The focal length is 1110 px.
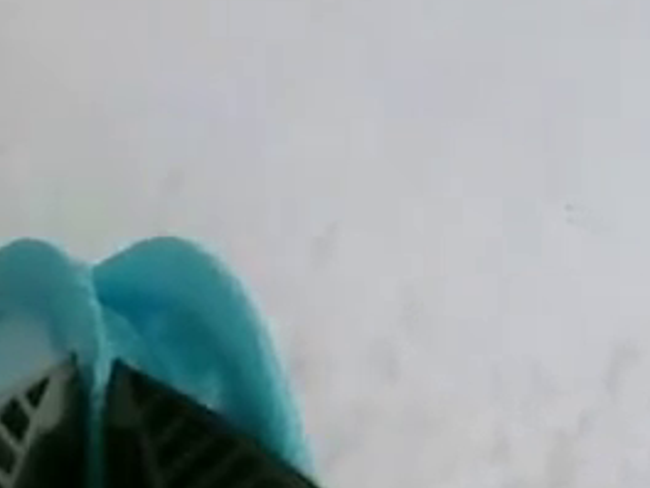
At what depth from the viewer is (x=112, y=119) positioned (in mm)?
301

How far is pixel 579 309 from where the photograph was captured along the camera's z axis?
33.9 centimetres

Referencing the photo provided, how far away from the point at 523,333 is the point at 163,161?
11.4 cm

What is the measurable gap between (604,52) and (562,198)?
45 mm

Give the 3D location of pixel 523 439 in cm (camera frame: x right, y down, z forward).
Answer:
(5.5, 5.5, 33.3)

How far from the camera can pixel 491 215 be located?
1.088ft

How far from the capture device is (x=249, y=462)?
11.7 centimetres

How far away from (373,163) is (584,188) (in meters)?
0.064

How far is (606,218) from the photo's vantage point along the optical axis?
34.2 centimetres

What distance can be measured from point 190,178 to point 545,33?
114mm

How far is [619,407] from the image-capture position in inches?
13.45

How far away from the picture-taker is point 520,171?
1.098 feet

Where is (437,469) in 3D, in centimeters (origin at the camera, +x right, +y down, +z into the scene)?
(3.0, 6.3, 32.6)

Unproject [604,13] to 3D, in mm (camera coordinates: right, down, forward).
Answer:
(82, -69, 343)

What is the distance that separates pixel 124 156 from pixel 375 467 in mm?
111

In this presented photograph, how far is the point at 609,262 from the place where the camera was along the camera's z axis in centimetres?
34.2

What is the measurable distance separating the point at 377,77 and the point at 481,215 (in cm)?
5.0

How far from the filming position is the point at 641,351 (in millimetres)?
344
